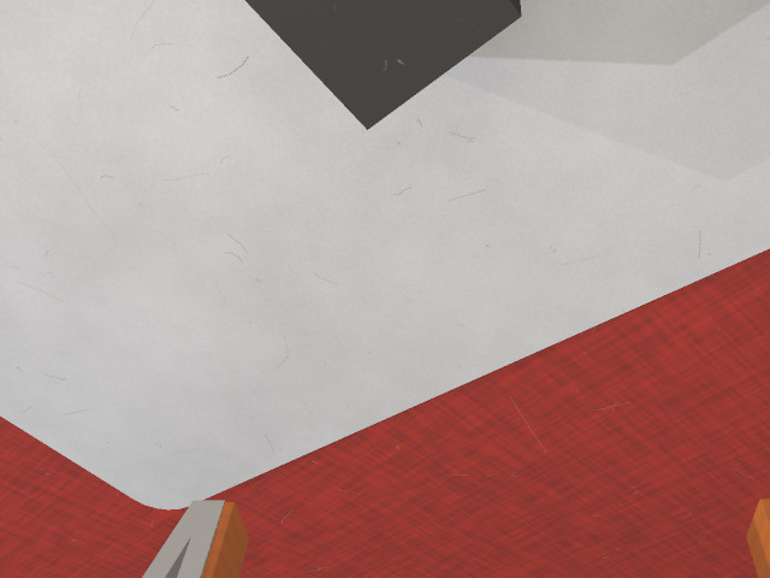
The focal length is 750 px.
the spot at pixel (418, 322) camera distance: 22.3 centimetres
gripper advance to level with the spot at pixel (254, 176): 10.3 centimetres
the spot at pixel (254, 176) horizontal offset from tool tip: left 6.0 centimetres
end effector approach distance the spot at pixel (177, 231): 10.3 centimetres
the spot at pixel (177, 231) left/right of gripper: left
